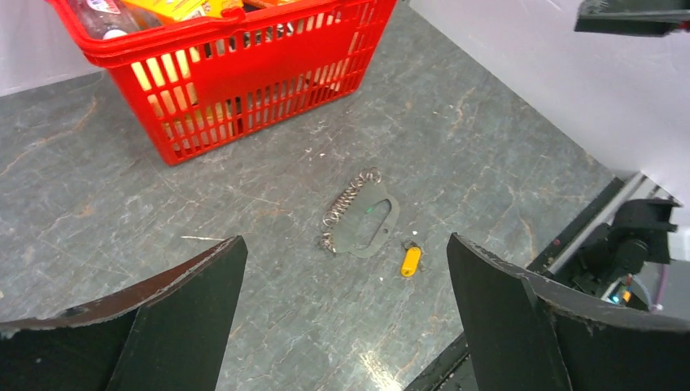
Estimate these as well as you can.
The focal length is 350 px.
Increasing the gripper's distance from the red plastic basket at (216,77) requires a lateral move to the right.
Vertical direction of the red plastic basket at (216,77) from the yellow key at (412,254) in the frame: up
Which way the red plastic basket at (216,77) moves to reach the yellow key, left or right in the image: right.
